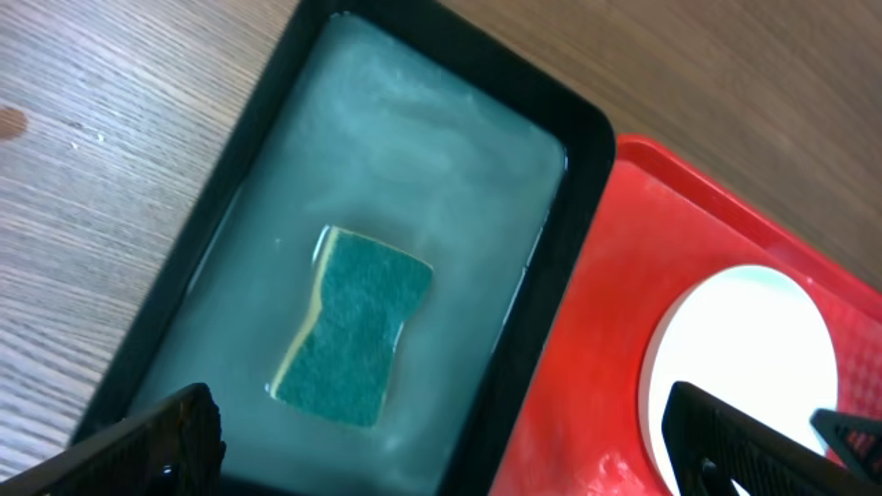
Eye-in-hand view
[request] What's the camera's distance to the black tray at <418, 21>? Give it in cm. Answer in a sentence.
[reply] I'd estimate 23.9cm.
[request] How wide do my fingers need to spread to hold the green sponge? Give it in cm. Answer in a sentence.
[reply] I'd say 4.9cm.
[request] The green sponge — real length? Give it in cm. Answer in a sentence.
[reply] I'd guess 8.9cm.
[request] Order the green sponge and the red tray at <675, 229> by distance to the camera: which is closest? Answer in a sentence.
[reply] That would be the green sponge.
